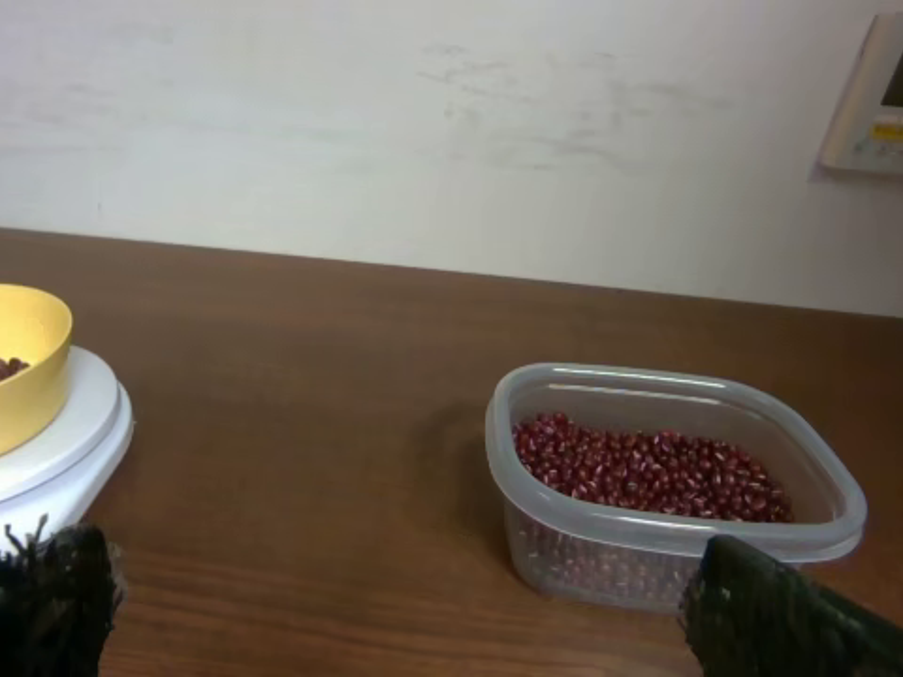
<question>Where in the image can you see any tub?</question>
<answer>(668, 553)</answer>
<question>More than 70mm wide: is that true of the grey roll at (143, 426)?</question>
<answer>not in this picture</answer>
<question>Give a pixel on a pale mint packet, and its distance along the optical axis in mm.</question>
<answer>not visible</answer>
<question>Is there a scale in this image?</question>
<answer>yes</answer>
